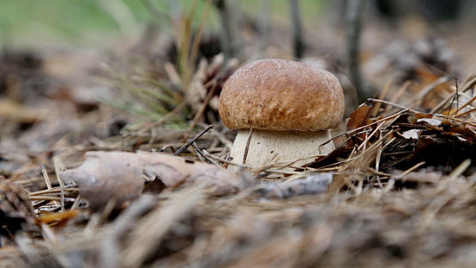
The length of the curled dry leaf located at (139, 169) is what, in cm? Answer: 7.8cm
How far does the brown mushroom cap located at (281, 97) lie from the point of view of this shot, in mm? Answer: 276mm
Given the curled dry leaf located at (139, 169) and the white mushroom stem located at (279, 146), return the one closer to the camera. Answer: the curled dry leaf
